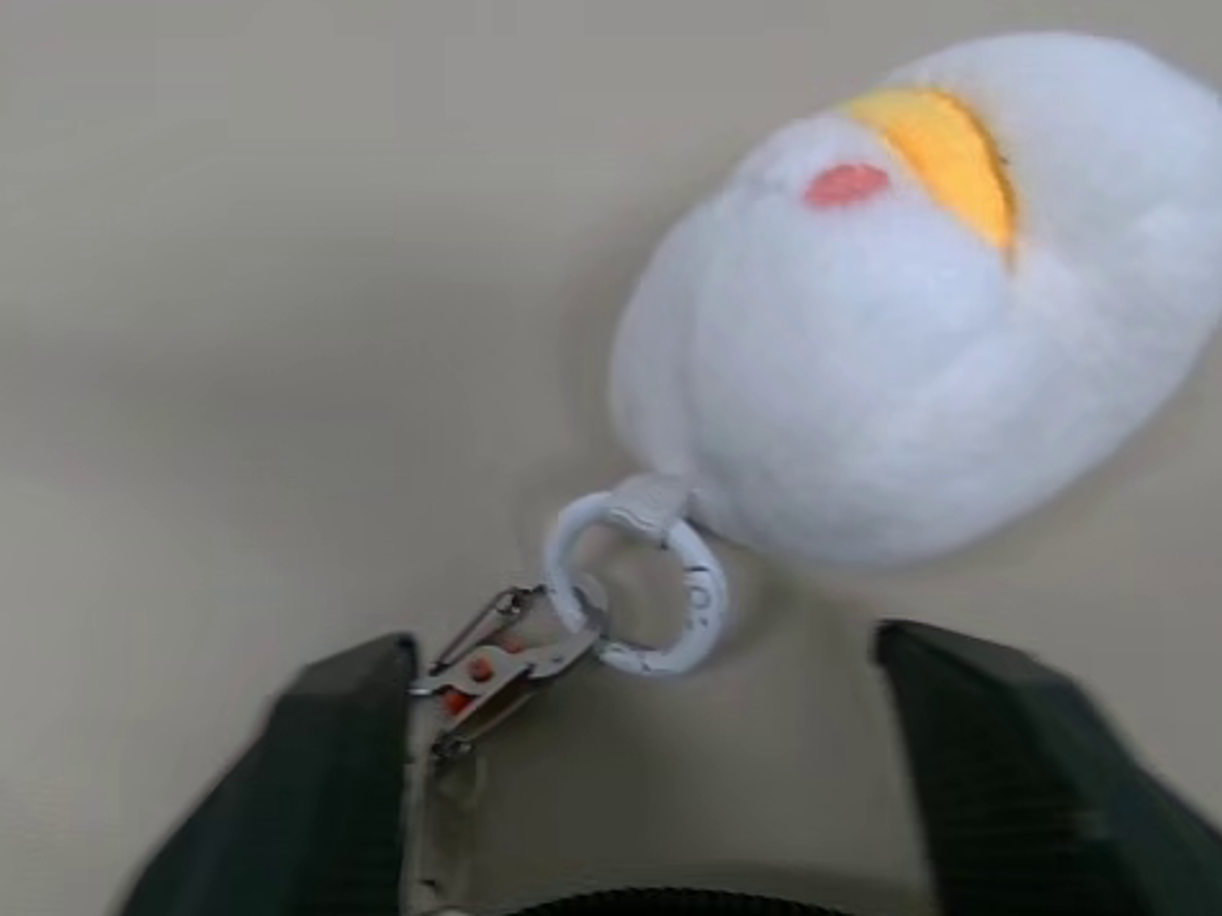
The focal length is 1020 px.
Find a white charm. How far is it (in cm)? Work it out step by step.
Location: (932, 302)
Edges: (697, 513), (1184, 74)
Size in the image = √((1184 − 697)² + (513 − 74)²) = 656 px
True size ≈ 6.1 cm
Distance = focal length × true size ÷ size in the image = 1020 × 6.1 ÷ 656 = 9.5 cm
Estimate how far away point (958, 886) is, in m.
0.08
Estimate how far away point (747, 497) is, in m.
0.10
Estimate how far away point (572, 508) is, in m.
0.11
